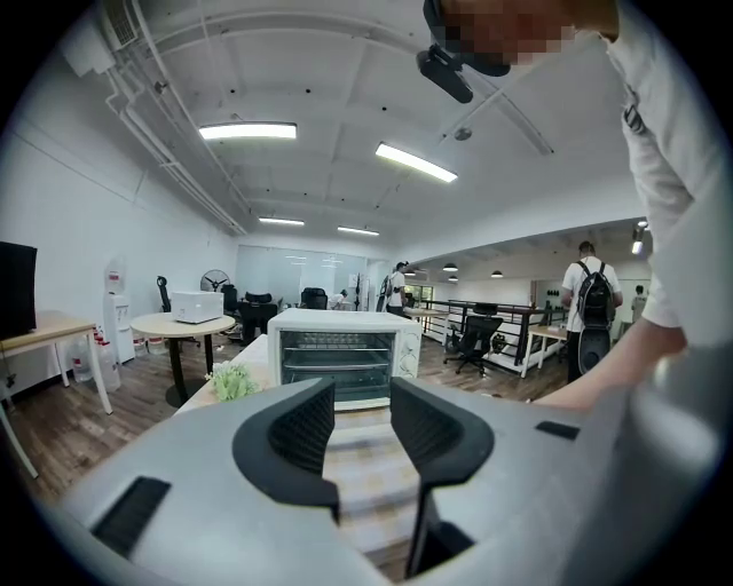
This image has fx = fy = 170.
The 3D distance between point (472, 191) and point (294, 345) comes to 4.28 metres.
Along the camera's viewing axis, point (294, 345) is 0.46 metres out.
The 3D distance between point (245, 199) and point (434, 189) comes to 4.69 metres.
